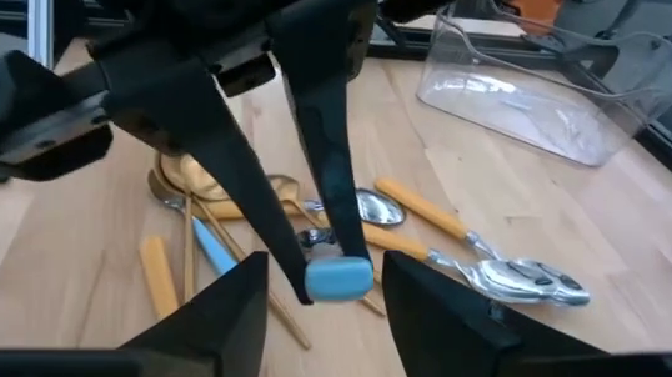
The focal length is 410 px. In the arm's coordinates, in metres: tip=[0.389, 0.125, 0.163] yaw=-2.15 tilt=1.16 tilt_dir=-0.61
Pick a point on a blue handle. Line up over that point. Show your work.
Blue handle: at (221, 259)
Spot straight below the gripper: (325, 264)
Error right in the image ≈ -0.050 m
Error up in the image ≈ 0.117 m
Image right, in the arm's axes = (cos(yaw), sin(yaw)) = (cos(-2.15), sin(-2.15)) = (-0.547, -0.837)
Image up, in the arm's axes = (-sin(yaw), cos(yaw)) = (0.837, -0.547)
Move = error right × image right + error up × image up = -0.050 × (-0.547, -0.837) + 0.117 × (0.837, -0.547) = (0.125, -0.022) m
New position = tip + move = (0.389, 0.125) + (0.125, -0.022) = (0.514, 0.103) m
Length of the move = √(0.125² + (-0.022)²) = 0.127 m
Lined up to begin with (within 0.02 m)? 0.127 ≥ 0.02, so no
